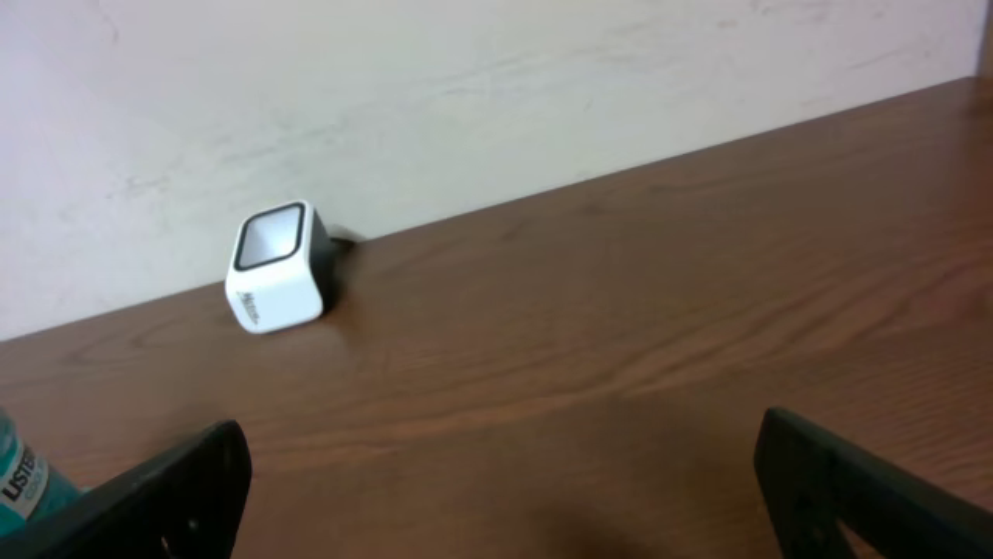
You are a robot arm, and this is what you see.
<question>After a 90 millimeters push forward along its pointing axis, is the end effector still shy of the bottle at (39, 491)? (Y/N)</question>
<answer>Y.</answer>
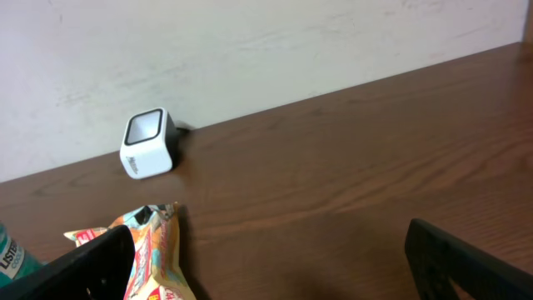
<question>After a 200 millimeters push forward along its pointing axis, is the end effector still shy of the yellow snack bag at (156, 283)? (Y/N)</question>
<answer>N.</answer>
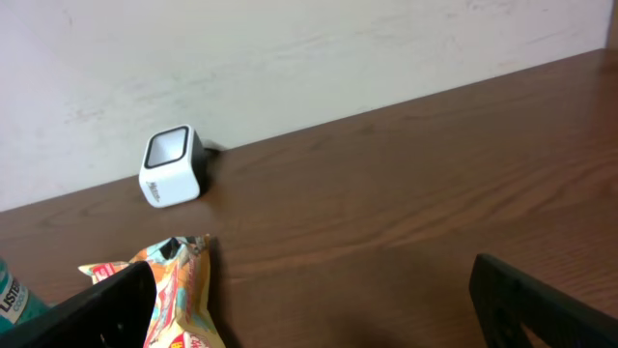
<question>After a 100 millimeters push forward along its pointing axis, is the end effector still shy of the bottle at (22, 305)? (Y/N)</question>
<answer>Y.</answer>
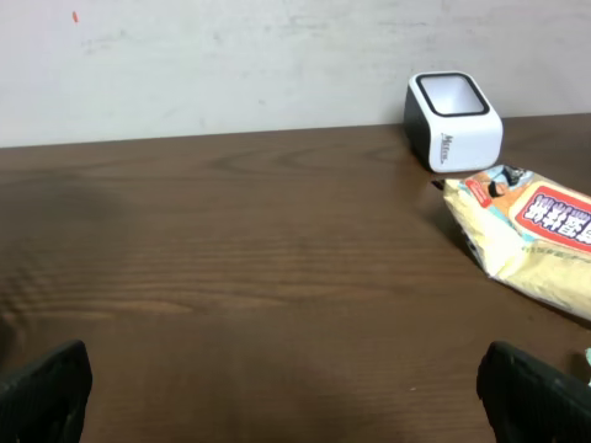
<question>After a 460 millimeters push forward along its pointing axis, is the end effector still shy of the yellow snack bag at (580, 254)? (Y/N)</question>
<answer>N.</answer>
